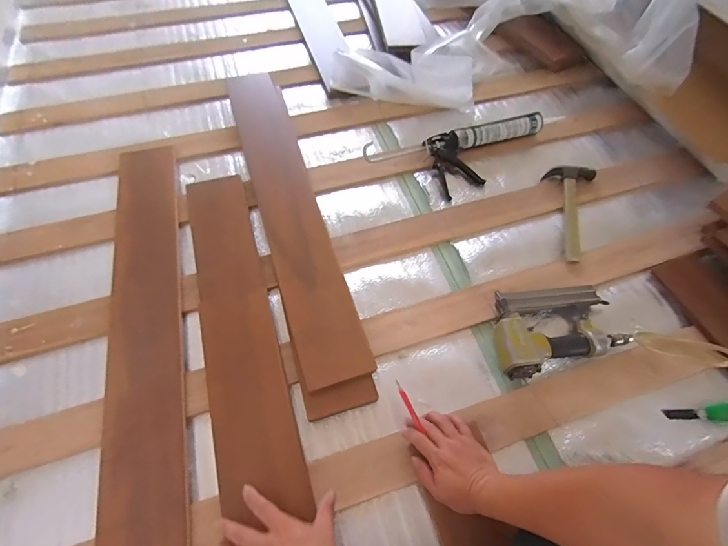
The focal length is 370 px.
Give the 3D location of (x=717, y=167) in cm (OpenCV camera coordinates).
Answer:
(87.8, -26.1, 93.4)

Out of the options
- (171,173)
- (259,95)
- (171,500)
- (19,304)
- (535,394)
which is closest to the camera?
(171,500)

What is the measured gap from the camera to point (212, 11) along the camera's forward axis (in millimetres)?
1418

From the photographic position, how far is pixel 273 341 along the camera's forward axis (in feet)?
2.31

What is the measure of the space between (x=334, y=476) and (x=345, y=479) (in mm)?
19

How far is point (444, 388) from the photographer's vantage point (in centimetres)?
67.9

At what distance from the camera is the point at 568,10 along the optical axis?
1.20m

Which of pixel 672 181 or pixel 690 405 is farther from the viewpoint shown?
pixel 672 181

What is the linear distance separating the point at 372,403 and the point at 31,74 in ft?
4.62

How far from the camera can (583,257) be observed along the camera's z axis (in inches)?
32.48

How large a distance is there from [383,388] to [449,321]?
0.19 metres

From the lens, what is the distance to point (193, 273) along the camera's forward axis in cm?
78.4

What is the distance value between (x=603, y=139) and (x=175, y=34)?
1419 mm

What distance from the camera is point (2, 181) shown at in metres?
0.93

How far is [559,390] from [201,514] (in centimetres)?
64.8

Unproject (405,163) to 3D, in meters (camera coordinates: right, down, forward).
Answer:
(0.107, -0.281, 0.974)

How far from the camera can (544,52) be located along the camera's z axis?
1291 mm

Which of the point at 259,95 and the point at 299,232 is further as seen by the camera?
the point at 259,95

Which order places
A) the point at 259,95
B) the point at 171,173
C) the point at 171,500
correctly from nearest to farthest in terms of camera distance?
the point at 171,500, the point at 171,173, the point at 259,95

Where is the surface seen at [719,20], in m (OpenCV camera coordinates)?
(1.082, -0.767, 1.160)

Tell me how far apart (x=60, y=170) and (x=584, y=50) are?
155.8 cm

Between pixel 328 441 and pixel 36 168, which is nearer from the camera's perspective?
pixel 328 441

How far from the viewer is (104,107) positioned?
1093 mm
